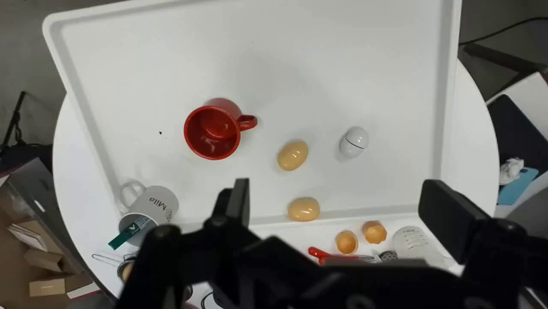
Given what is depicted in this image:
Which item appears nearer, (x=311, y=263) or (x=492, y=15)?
(x=311, y=263)

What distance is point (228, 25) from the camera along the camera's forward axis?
20.20 inches

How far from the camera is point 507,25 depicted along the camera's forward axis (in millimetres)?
1199

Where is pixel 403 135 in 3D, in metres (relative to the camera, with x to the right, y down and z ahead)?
(0.234, -0.035, 0.574)

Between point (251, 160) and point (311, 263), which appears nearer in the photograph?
point (311, 263)

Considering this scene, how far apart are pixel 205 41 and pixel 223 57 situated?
1.48 inches

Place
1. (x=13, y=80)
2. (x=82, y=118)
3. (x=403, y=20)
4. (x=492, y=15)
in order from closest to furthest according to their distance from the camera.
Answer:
1. (x=403, y=20)
2. (x=82, y=118)
3. (x=492, y=15)
4. (x=13, y=80)

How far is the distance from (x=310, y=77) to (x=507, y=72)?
113.1 centimetres

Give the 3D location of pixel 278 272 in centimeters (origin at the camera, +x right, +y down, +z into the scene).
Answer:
(0.1, 3.2, 8.6)

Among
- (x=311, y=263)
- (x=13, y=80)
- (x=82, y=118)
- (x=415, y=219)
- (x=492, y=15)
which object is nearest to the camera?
(x=311, y=263)

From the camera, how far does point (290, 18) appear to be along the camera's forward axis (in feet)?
1.653

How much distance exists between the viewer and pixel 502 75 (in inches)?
49.39

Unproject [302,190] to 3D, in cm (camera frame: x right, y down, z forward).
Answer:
(5.5, 7.1, 63.3)

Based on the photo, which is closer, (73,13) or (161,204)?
(73,13)

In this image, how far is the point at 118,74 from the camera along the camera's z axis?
55.5 centimetres

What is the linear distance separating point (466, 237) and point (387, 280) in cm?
5.5

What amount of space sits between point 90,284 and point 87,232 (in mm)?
262

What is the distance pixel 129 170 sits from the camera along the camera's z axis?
635mm

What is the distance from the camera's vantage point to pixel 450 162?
0.588 m

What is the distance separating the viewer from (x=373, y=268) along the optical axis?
0.096 m

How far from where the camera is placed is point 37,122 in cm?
146.0

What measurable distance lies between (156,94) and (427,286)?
22.10 inches

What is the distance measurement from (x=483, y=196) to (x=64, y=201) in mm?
860
